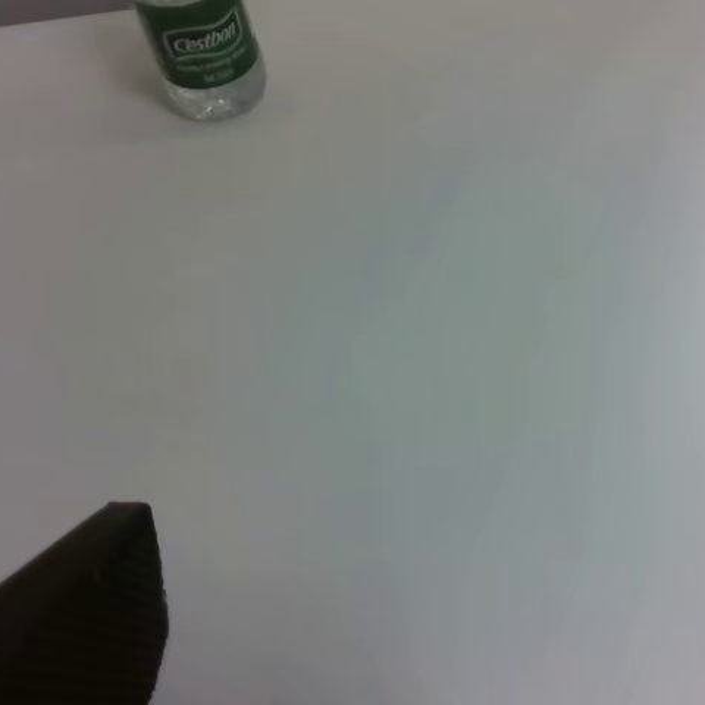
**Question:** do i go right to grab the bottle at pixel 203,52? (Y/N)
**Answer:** N

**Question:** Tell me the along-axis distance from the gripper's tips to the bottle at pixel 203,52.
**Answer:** 372 mm

